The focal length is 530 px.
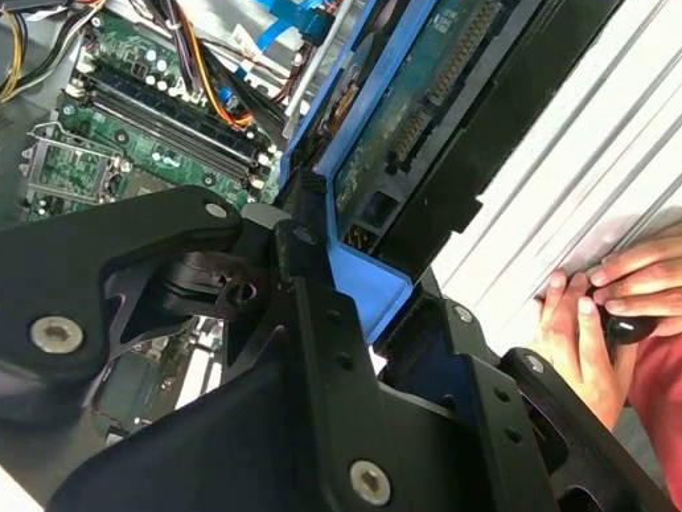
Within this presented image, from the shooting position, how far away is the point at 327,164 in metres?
0.165

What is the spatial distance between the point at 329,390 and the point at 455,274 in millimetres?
442

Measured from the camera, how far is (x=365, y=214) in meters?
0.130

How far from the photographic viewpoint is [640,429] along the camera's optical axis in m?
0.767

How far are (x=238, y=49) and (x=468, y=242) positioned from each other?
0.266 m

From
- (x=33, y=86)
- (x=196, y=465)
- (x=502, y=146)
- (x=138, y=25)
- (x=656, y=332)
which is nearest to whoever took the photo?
(x=196, y=465)

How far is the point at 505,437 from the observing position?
0.088 m

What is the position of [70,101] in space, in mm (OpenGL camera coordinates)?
(-208, 119, -392)

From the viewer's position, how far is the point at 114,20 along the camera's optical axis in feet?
1.208

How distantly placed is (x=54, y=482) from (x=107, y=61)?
38.7 cm

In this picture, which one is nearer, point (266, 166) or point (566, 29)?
point (566, 29)

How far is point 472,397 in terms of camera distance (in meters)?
0.096

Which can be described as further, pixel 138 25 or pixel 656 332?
pixel 656 332

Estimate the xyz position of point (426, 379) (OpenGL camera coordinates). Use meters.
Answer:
(0.019, -0.028, -0.120)

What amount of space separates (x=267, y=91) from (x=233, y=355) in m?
0.281

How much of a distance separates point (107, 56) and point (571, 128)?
370 mm

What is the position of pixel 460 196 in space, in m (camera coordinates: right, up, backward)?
(0.027, 0.014, -0.122)

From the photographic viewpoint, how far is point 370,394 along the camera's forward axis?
0.080 m

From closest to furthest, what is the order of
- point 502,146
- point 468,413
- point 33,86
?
point 468,413 → point 502,146 → point 33,86

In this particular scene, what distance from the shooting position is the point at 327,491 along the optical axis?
62 mm

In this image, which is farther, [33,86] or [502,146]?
[33,86]

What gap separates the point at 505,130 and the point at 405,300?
0.046m

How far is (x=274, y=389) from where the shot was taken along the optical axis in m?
0.082
